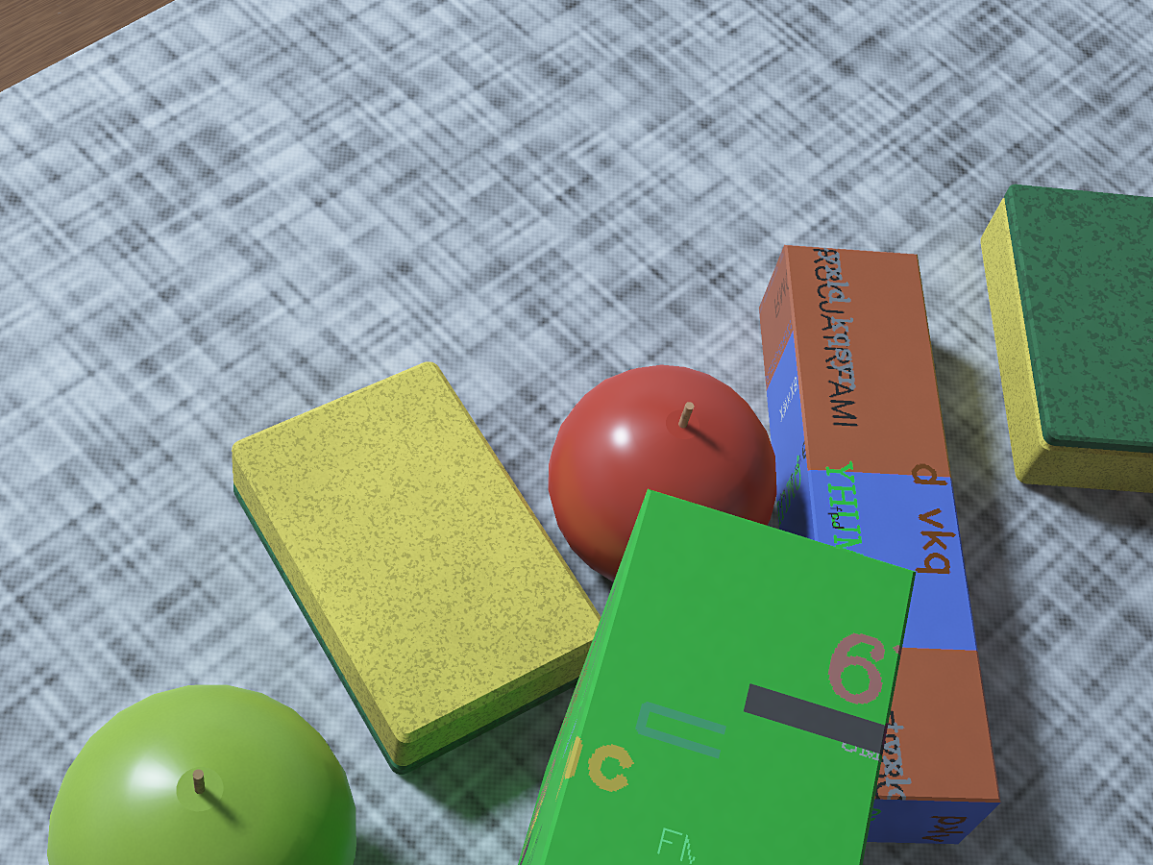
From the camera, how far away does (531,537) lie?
521mm

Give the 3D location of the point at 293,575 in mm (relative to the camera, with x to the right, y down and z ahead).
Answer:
(-83, 42, 516)

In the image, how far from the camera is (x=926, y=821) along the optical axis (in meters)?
0.500

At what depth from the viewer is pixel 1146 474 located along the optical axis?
1.909 feet

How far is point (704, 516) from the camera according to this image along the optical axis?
0.369m

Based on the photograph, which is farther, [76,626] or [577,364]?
[577,364]

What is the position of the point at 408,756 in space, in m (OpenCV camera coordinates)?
(-0.047, 0.091, 0.494)

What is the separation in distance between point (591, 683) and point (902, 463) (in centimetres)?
22.0

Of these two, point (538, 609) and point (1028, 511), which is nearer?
point (538, 609)

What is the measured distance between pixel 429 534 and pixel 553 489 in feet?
0.128

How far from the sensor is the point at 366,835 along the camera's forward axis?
1.627 ft

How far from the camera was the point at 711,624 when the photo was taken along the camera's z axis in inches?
14.03

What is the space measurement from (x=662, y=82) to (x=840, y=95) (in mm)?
69

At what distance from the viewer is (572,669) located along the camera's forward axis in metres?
0.512

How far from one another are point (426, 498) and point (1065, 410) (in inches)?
8.22

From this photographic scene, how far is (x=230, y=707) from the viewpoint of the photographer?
44.1cm

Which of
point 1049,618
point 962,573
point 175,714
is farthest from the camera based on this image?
point 1049,618
